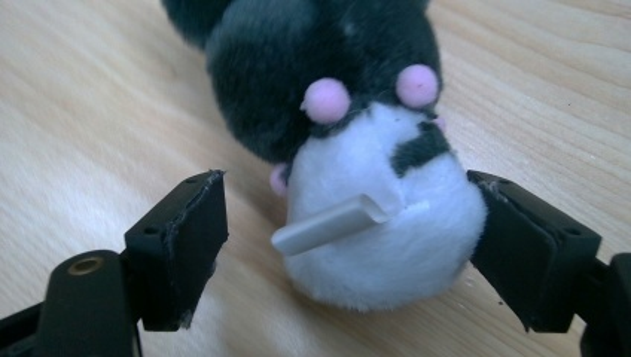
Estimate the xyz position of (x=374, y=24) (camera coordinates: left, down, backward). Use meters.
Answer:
(-0.014, -0.037, -0.078)

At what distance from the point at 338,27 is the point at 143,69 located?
0.286ft

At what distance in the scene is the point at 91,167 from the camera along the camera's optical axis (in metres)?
0.117

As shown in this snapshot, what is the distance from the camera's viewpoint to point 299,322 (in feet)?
0.368

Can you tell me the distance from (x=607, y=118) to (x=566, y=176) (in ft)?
0.107

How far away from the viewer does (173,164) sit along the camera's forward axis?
11.9cm

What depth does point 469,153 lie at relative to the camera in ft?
0.414

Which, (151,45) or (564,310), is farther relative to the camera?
(151,45)

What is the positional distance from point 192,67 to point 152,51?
17 mm

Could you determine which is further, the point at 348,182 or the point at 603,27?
the point at 603,27

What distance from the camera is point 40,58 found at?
0.407 ft

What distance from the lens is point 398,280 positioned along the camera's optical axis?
7.2 centimetres

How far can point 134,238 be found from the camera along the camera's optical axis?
0.061m

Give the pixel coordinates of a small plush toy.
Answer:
(372, 223)

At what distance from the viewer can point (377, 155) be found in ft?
0.220

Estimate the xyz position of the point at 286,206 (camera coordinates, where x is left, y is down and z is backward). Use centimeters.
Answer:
(1.0, 1.0, -11.7)

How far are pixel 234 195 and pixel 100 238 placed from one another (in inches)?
1.91

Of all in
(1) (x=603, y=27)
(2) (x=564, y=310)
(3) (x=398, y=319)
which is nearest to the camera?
(2) (x=564, y=310)
